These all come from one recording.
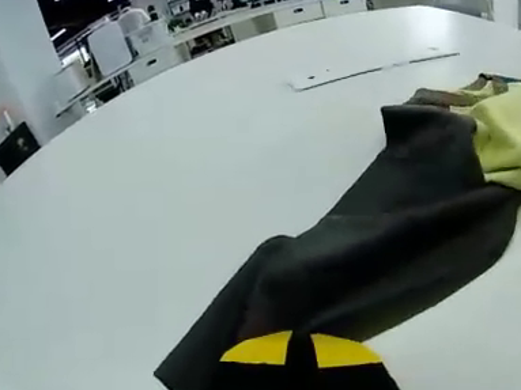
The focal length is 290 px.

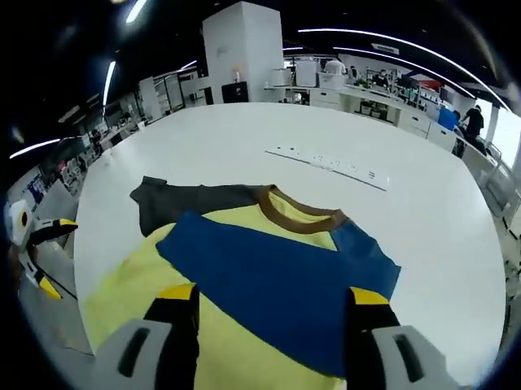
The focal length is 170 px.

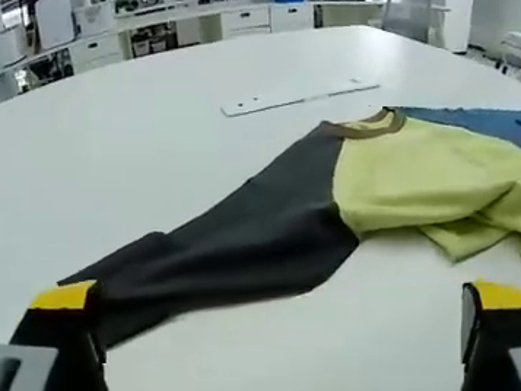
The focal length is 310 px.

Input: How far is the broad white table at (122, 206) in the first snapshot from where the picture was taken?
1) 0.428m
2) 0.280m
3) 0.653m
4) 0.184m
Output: 2)
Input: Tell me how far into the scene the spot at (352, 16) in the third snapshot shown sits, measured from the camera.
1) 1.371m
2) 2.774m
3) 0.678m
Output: 2)
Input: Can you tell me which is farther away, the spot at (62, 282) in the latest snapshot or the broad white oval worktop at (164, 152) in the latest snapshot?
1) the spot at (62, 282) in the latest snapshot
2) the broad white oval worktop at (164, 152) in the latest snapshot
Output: 2)
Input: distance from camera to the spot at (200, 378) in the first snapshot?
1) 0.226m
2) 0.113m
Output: 2)
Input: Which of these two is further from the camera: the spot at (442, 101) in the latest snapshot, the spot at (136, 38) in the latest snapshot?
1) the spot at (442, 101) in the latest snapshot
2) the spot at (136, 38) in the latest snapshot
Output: 2)
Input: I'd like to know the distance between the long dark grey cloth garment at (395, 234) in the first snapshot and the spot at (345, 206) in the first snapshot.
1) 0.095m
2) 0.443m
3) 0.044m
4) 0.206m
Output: 3)
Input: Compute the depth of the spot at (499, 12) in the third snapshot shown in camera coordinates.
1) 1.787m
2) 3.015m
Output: 2)
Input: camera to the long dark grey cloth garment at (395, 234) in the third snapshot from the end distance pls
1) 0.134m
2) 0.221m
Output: 1)
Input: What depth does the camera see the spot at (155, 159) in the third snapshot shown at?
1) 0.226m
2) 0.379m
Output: 2)
